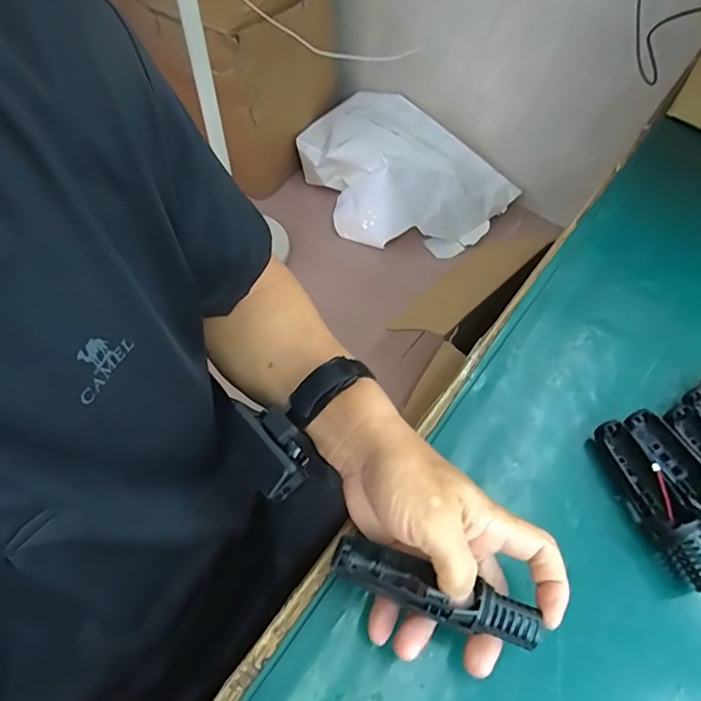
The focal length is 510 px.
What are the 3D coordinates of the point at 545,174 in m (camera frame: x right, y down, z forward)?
(0.622, -0.560, 1.630)

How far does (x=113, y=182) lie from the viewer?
9.25 inches

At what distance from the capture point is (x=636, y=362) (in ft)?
1.452

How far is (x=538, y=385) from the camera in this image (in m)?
0.424

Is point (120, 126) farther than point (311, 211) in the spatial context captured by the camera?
No

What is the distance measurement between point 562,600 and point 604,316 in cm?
28.6

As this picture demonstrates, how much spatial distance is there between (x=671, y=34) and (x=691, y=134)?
39.4 centimetres

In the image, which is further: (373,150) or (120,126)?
(373,150)

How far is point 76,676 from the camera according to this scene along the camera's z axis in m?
0.329

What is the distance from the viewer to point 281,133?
1.604m

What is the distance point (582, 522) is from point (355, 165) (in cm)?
139.7

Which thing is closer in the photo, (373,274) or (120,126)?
(120,126)

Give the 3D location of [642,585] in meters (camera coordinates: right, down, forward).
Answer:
(0.201, 0.162, 0.344)

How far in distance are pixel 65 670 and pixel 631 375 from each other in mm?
477

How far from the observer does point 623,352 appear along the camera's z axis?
0.450m

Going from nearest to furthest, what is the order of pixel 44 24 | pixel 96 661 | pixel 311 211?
pixel 44 24
pixel 96 661
pixel 311 211

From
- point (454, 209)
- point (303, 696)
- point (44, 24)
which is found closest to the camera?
point (44, 24)

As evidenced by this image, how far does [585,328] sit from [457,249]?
1136 millimetres

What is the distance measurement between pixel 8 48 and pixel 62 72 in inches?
0.72

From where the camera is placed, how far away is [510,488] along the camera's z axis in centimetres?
37.7

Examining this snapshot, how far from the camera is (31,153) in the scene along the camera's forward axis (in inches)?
7.87

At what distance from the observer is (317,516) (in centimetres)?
54.2

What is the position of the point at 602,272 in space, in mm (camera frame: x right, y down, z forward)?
(257, -79, 517)
